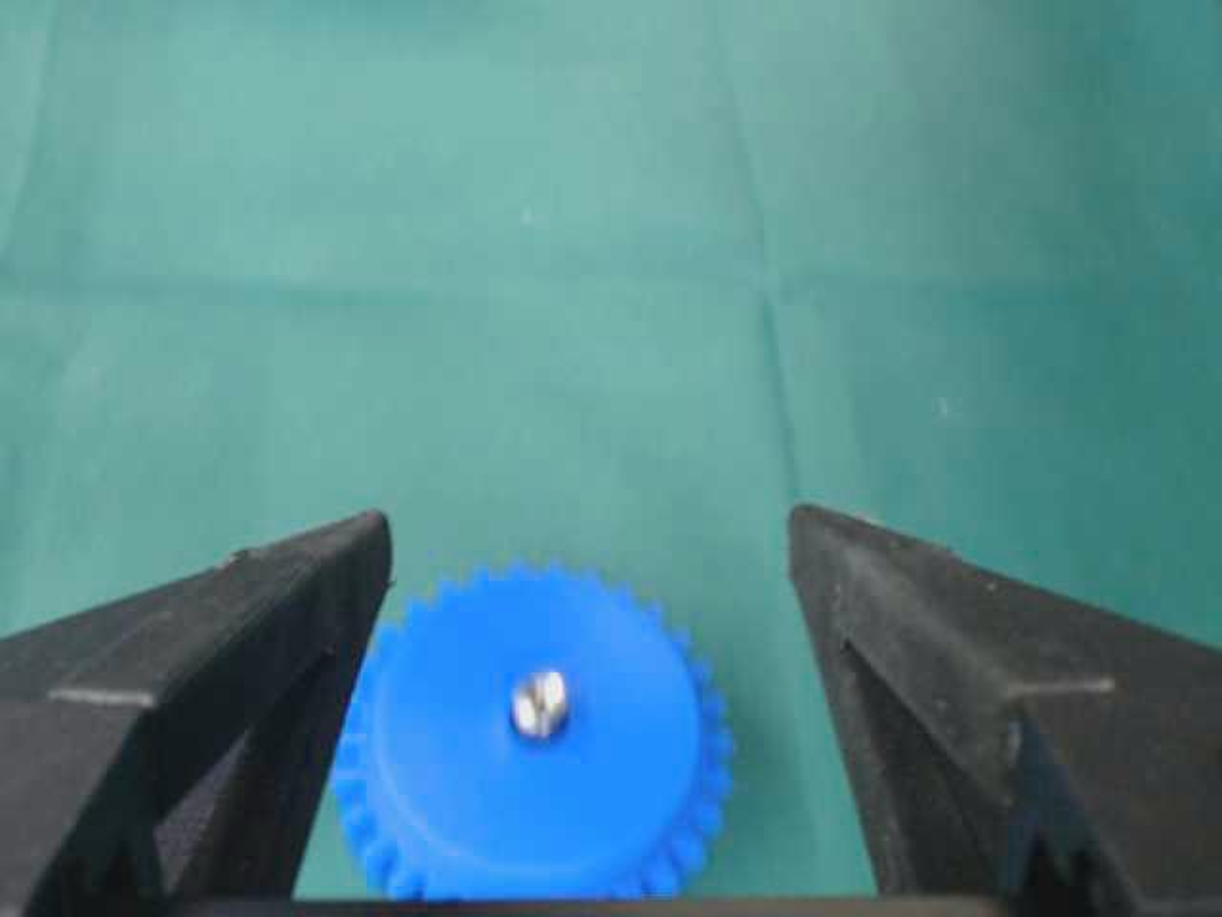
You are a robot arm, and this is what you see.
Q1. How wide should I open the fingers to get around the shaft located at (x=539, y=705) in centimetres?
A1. 1.2 cm

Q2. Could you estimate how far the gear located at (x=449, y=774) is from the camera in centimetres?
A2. 25.5 cm

